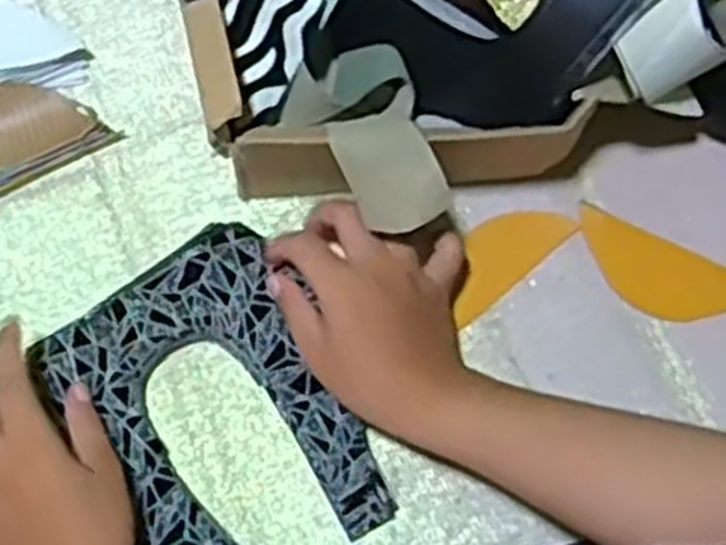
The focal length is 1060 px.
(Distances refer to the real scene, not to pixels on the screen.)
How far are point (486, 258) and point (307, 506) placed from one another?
0.176 metres

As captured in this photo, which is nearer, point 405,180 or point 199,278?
point 405,180

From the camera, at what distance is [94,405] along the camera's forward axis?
56.9cm

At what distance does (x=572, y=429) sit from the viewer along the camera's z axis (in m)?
0.504

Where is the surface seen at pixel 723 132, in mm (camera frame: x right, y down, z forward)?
(211, -83, 648)

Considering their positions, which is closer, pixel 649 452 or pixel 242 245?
pixel 649 452

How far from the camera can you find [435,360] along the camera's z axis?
544 mm

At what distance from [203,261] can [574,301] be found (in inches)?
8.36

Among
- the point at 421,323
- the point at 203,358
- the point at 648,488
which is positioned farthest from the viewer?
the point at 203,358

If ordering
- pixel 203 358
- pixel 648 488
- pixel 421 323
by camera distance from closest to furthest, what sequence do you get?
pixel 648 488
pixel 421 323
pixel 203 358

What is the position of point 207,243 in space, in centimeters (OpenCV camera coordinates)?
(-8.7, -1.6, 59.3)

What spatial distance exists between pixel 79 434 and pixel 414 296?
0.189 m

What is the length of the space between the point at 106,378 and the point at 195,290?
68 millimetres

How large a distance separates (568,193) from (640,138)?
67mm

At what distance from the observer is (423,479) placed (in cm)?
59.1

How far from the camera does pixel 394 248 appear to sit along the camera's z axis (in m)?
0.565

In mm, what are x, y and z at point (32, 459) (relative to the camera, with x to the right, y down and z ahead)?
(-163, 92, 515)

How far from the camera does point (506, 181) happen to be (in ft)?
2.076

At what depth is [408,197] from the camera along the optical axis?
1.702 feet

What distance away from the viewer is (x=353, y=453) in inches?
22.28

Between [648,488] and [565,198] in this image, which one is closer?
[648,488]

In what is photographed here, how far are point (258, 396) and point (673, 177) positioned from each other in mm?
277

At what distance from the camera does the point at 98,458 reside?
21.11 inches
